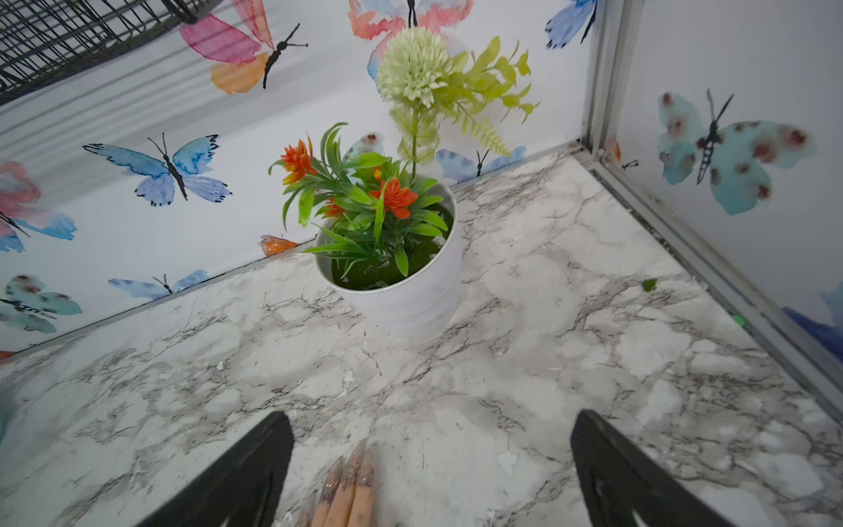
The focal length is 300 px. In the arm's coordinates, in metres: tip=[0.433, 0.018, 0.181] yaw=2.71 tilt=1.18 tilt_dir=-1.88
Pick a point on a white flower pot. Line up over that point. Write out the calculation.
White flower pot: pixel (401, 301)
Where the gripper would land: (487, 487)
Error right in the picture ≈ -0.040 m
Error up in the picture ≈ 0.102 m
Picture right, in the arm's axes = (cos(yaw), sin(yaw)) = (cos(2.71), sin(2.71)) = (-0.908, 0.418)
Picture up, in the arm's axes = (-sin(yaw), cos(yaw)) = (-0.418, -0.908)
Move = error right × picture right + error up × picture up = -0.040 × (-0.908, 0.418) + 0.102 × (-0.418, -0.908) = (-0.006, -0.109) m
New position = tip + move = (0.433, 0.018) + (-0.006, -0.109) = (0.427, -0.091) m
Length of the move = √((-0.006)² + (-0.109)²) = 0.109 m
Lined up before moving (within 0.02 m)? 0.109 ≥ 0.02, so no
